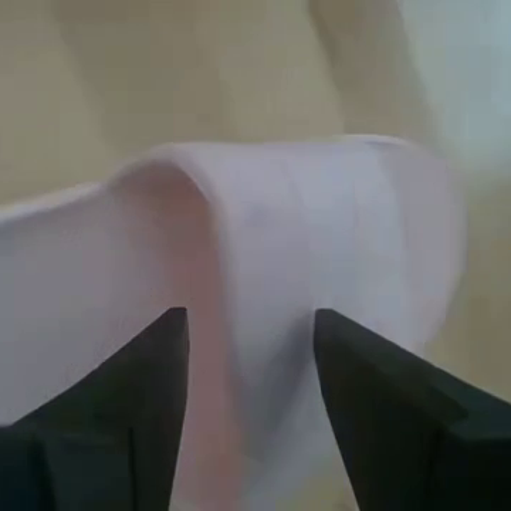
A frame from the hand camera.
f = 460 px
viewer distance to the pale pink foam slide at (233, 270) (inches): 4.6
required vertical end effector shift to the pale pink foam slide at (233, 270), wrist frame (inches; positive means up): +0.4
